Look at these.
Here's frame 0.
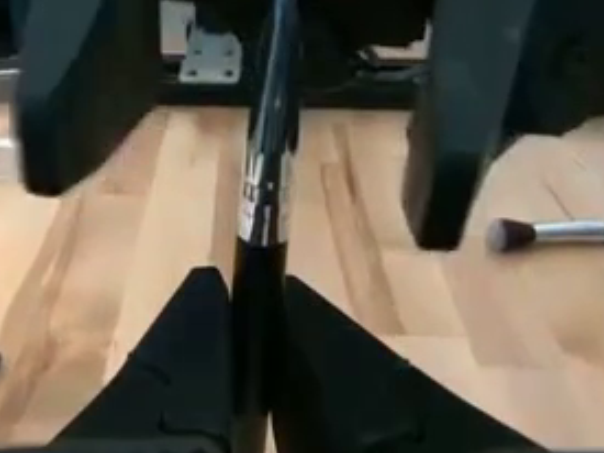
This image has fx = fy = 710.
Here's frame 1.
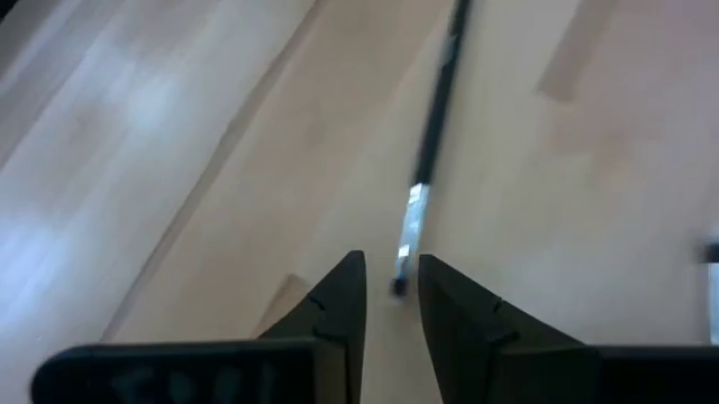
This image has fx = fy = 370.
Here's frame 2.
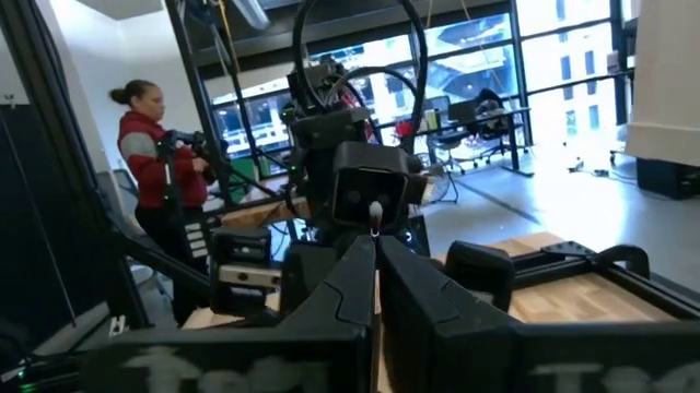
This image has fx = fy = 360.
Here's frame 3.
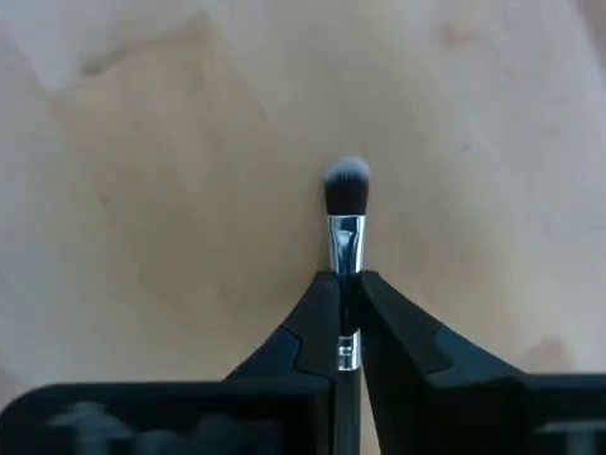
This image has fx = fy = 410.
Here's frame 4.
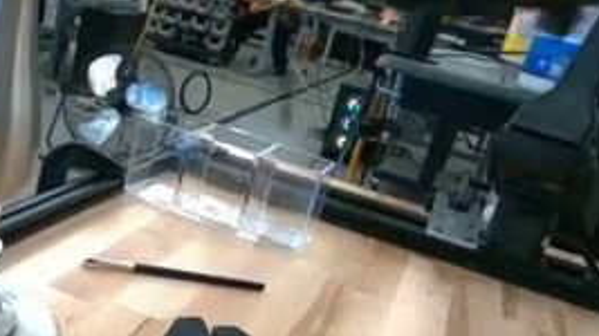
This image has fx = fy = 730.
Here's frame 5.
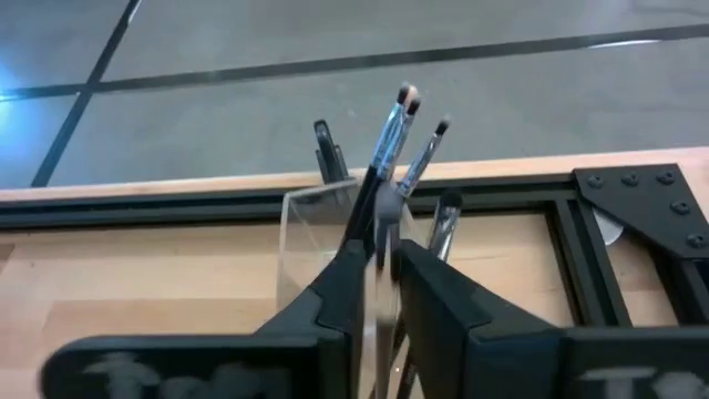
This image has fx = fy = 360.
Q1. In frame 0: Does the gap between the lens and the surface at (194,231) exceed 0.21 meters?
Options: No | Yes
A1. Yes

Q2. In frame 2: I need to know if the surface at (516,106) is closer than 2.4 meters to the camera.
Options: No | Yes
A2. No

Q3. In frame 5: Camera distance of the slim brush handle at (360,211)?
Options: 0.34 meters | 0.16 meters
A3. 0.16 meters

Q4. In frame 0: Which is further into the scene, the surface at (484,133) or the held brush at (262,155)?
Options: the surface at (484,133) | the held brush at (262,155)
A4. the held brush at (262,155)

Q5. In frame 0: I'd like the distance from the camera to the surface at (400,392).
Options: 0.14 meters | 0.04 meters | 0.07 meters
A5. 0.07 meters

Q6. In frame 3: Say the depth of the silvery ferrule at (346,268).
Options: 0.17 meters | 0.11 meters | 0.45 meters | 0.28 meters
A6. 0.11 meters

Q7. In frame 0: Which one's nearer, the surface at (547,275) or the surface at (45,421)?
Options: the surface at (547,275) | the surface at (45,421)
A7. the surface at (45,421)

